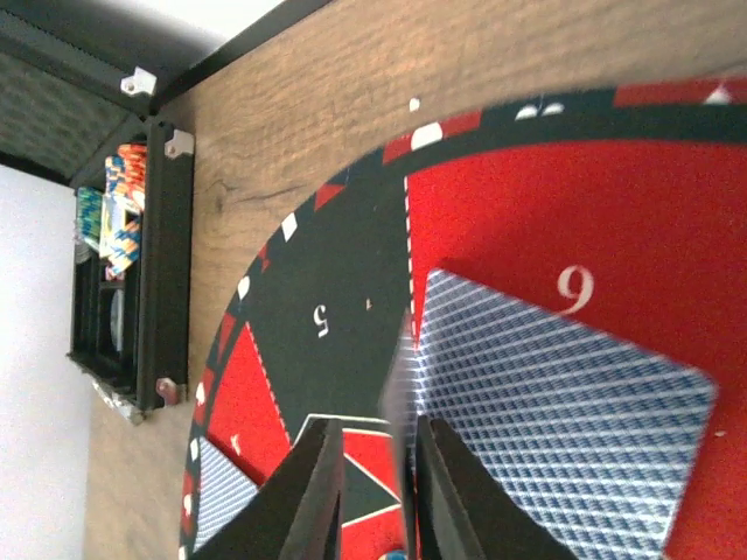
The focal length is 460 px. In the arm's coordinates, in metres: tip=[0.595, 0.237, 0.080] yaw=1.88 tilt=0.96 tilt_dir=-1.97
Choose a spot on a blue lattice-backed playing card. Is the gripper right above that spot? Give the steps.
Blue lattice-backed playing card: pixel (585, 420)
Spot straight below the gripper: (378, 444)
Error right in the picture ≈ 0.021 m
Error up in the picture ≈ 0.002 m
Picture right, in the arm's axes = (cos(yaw), sin(yaw)) = (cos(1.88), sin(1.88)) = (-0.304, 0.953)
Picture up, in the arm's axes = (-sin(yaw), cos(yaw)) = (-0.953, -0.304)
Move = error right * picture right + error up * picture up = 0.021 * (-0.304, 0.953) + 0.002 * (-0.953, -0.304) = (-0.008, 0.019) m
New position = tip + move = (0.595, 0.237) + (-0.008, 0.019) = (0.587, 0.256) m
Length of the move = sqrt((-0.008)^2 + 0.019^2) = 0.021 m
Lined up (within 0.02 m)? 0.021 >= 0.02, so no
